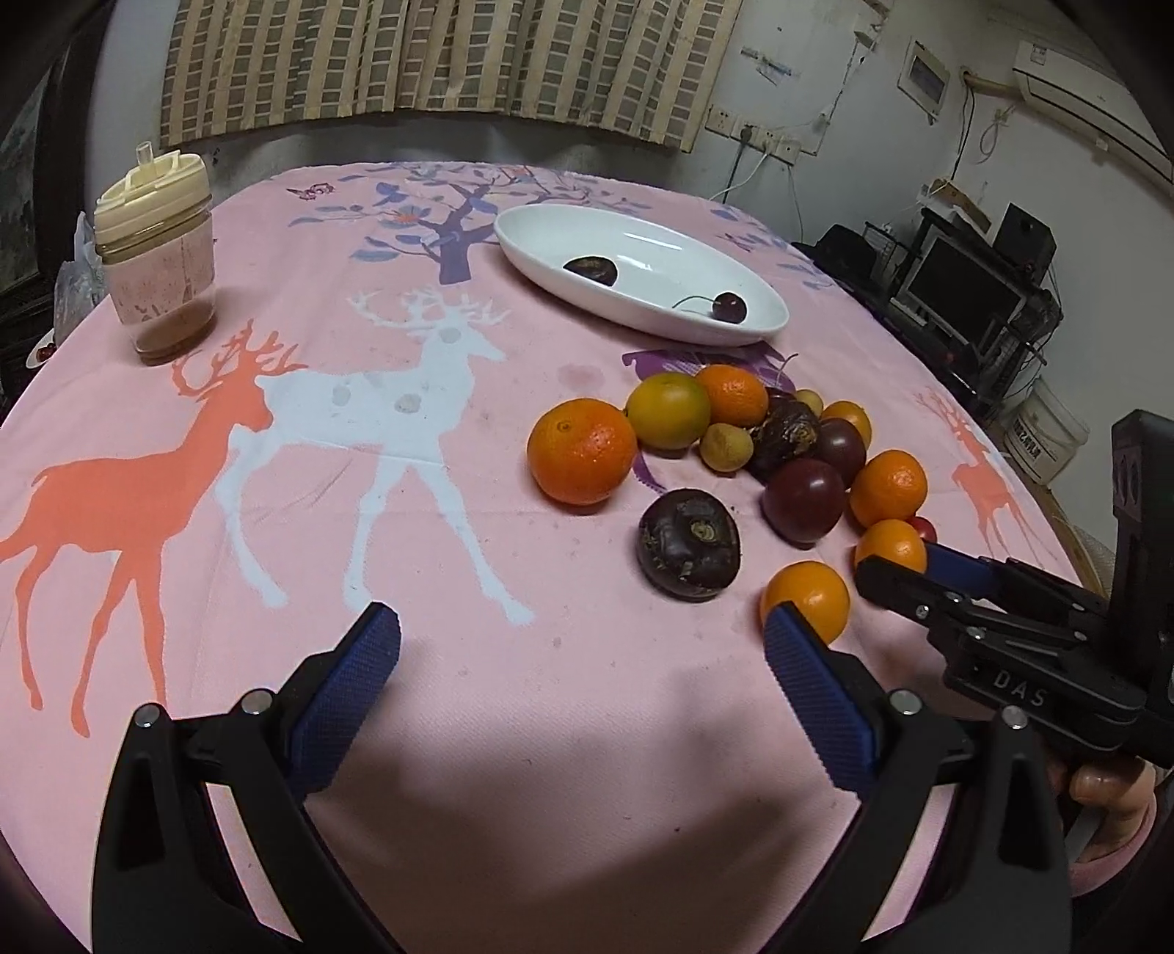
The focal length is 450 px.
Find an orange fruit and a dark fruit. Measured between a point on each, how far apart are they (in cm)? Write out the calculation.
Orange fruit: pixel (580, 448), depth: about 16.6 cm
Dark fruit: pixel (687, 538), depth: about 15.8 cm
Difference in the image plane: about 5.0 cm
Depth difference = 16.6 - 15.8 = 0.8 cm
Straight-line distance = sqrt(difference in the image plane^2 + depth difference^2) = sqrt(5.0^2 + 0.8^2) = 5.1 cm
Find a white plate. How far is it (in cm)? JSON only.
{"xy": [662, 266], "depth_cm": 40.4}
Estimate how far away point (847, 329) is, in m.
0.44
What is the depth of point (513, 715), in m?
0.12
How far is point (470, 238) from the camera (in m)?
0.36
